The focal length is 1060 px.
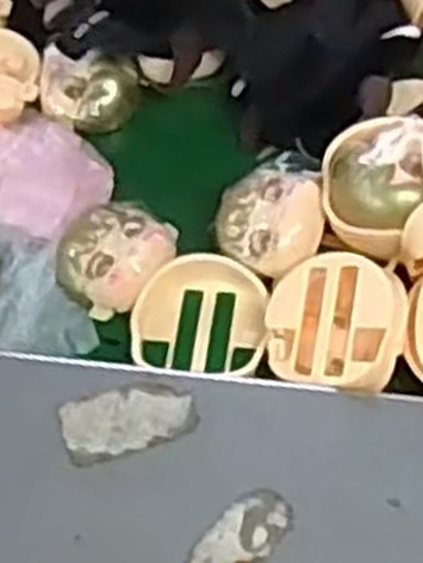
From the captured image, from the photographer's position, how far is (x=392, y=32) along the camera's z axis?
0.445 m

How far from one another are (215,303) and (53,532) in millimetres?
120

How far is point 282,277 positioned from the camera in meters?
0.424

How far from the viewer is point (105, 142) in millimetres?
497

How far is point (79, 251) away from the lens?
439mm

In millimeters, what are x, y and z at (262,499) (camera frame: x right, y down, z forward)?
(18, 76, 368)

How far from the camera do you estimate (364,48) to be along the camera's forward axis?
0.453m

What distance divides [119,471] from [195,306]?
8.8cm

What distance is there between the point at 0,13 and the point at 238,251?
0.578ft

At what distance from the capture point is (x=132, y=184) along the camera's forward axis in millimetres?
512

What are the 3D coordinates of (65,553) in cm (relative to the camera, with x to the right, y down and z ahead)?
(-5.0, 9.4, 36.6)

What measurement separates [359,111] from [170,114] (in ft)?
0.339

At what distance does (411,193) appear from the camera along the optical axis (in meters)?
0.403

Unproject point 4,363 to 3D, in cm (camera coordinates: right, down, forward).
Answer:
(-7.7, 3.1, 40.3)

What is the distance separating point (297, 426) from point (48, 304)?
121 mm

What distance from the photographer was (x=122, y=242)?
0.433 metres

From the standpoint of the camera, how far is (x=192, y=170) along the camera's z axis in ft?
1.661
